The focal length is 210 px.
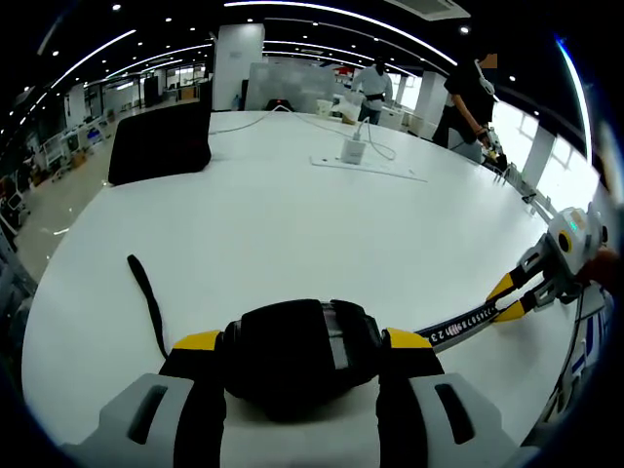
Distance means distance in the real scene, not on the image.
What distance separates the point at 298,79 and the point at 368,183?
869 mm

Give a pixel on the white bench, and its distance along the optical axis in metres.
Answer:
[274,223], 0.252 metres

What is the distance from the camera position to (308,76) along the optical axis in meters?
0.831

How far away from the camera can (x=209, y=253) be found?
0.205 m

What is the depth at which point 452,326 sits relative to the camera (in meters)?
0.161

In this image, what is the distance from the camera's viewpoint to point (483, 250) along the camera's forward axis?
281 mm

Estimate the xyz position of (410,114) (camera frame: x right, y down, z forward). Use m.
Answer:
(3.050, -3.606, 4.667)

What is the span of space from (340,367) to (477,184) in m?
0.898

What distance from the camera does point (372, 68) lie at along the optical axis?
2.171 m

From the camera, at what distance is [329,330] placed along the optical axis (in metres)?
0.080

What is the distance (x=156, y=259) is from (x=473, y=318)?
367 mm

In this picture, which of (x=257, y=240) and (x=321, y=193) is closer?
(x=257, y=240)

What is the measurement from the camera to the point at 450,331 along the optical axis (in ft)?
0.516

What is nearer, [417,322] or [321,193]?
[417,322]

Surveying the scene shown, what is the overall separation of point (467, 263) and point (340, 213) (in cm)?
22.0

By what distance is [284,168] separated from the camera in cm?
36.6

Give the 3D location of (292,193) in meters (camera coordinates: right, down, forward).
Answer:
(-0.022, -0.067, 0.307)

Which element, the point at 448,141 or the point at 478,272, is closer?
the point at 478,272
